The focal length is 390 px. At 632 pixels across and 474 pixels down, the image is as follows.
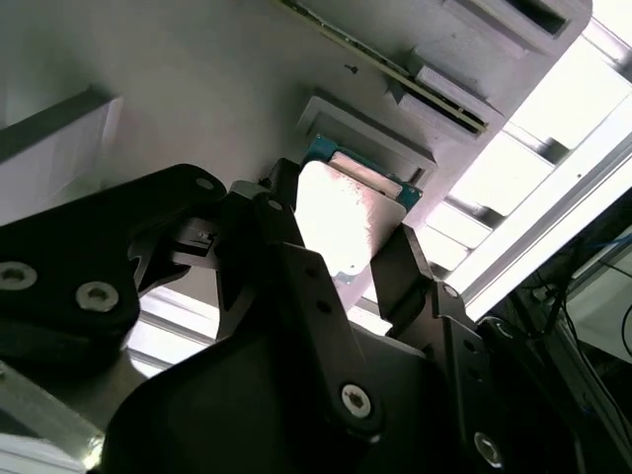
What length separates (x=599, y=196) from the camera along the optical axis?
0.590 feet

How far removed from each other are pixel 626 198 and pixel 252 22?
1257 mm

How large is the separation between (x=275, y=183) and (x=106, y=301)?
0.258 feet

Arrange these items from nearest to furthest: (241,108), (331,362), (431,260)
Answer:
(331,362), (241,108), (431,260)

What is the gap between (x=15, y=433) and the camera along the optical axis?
59 millimetres

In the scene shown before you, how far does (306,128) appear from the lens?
5.92 inches

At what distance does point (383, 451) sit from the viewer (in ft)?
0.212

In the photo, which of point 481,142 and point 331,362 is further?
point 481,142

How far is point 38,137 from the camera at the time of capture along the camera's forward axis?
12.0 centimetres

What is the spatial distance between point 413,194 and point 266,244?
72 mm

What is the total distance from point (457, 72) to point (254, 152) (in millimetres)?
87

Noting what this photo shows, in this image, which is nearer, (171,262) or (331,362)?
(331,362)

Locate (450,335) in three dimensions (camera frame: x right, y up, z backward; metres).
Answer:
(0.033, -0.025, -0.096)

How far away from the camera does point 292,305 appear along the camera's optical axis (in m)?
0.079

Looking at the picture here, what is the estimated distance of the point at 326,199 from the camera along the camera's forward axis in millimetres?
144

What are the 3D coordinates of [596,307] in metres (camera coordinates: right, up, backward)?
(0.827, -0.216, -1.132)

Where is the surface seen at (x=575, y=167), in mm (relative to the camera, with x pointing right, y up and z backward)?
(117, 30, -173)

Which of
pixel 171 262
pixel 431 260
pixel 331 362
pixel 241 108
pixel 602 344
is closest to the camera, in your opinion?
pixel 331 362

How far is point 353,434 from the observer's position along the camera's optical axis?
59 millimetres

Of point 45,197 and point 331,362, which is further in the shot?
point 45,197

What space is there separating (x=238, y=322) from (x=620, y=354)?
1.574 m

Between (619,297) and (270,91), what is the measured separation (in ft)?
4.356

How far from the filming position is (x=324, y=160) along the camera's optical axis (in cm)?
13.8
